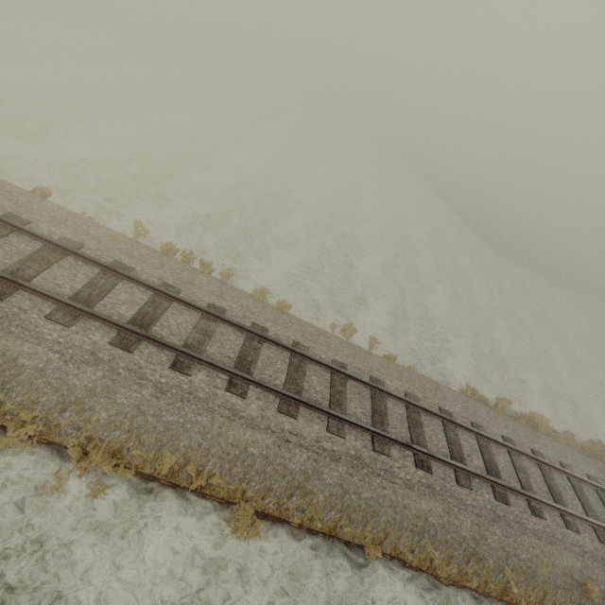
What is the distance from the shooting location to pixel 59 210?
30.0 feet

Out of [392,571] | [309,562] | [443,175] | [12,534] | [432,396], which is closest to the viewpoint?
[12,534]

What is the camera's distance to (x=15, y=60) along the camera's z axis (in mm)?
16562

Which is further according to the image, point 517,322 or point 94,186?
point 517,322

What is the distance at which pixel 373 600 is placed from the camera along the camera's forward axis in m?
6.66

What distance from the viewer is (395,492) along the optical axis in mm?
7750

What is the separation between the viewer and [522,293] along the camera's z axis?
28.3 meters

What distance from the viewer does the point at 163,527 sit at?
19.5ft

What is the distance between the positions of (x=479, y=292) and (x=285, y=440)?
70.8ft

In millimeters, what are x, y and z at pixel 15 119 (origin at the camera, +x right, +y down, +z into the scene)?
(-12367, -7885, 13039)

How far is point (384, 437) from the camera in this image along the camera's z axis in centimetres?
849

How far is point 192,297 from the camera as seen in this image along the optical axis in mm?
8953

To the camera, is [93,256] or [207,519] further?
[93,256]

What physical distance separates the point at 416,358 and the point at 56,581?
12.7m

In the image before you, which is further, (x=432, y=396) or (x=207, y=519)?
(x=432, y=396)

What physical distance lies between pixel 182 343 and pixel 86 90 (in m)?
19.5

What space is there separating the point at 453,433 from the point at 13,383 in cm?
1158

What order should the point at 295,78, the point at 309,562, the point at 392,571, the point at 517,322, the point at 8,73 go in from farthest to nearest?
1. the point at 295,78
2. the point at 517,322
3. the point at 8,73
4. the point at 392,571
5. the point at 309,562

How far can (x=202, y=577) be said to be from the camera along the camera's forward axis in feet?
18.7

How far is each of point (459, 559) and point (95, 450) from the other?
349 inches

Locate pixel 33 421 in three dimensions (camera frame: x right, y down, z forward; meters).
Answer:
(-5.13, 2.26, 5.77)
